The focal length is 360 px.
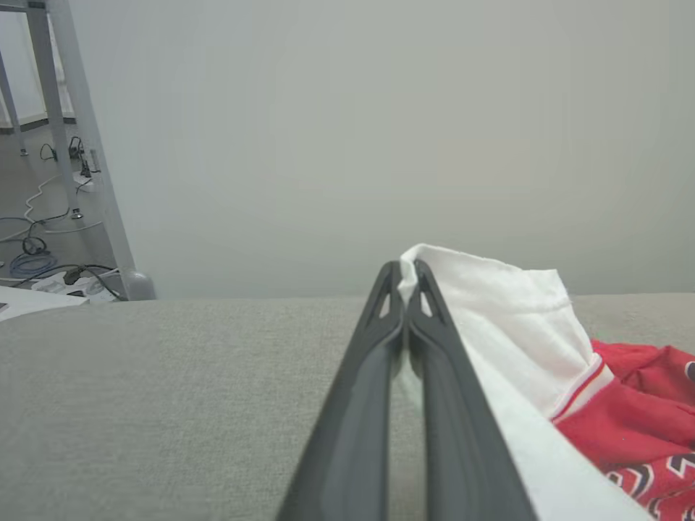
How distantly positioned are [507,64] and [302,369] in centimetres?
48.5

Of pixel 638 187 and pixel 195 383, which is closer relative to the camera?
pixel 195 383

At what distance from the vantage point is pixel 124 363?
1.054ft

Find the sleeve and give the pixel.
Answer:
[507,319]

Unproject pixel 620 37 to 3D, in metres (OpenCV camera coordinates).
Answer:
(0.393, -0.324, 0.444)

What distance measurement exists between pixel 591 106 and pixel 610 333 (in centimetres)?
36.0

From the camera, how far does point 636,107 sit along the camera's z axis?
1.619 feet

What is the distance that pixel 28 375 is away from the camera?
311 millimetres

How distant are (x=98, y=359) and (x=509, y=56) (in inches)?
23.44

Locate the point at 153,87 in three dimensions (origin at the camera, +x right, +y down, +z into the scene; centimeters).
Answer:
(-26.3, -23.5, 49.7)

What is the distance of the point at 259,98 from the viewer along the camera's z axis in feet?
1.644

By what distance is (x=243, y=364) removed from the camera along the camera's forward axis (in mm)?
317

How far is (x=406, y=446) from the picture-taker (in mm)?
245

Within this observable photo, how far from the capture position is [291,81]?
48.9 centimetres

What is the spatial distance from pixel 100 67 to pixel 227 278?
358mm

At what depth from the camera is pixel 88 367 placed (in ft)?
1.042

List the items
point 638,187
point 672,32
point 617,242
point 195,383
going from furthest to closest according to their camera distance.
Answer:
point 617,242 → point 638,187 → point 672,32 → point 195,383

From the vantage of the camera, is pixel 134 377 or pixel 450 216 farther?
pixel 450 216
